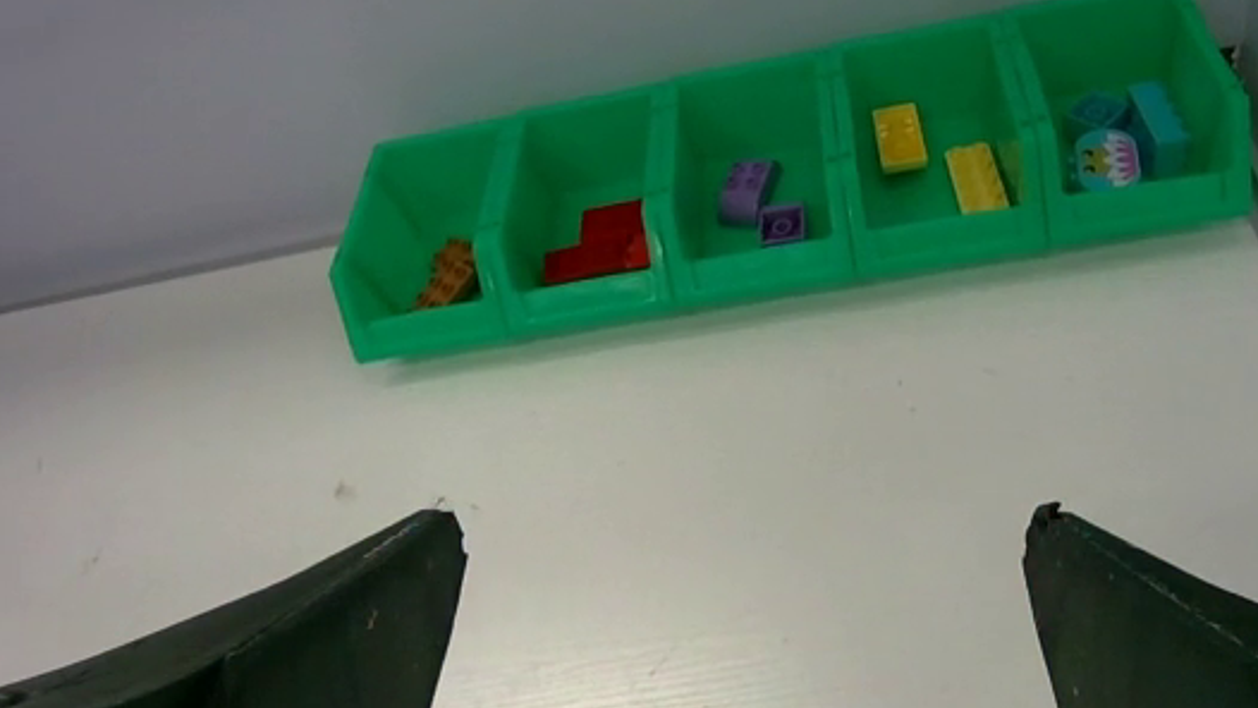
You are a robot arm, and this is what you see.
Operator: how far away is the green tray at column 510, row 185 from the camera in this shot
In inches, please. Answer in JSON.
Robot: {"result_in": 26.1}
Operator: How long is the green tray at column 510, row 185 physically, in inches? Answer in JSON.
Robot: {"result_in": 23.7}
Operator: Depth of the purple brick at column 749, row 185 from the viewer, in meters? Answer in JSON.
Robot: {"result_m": 0.693}
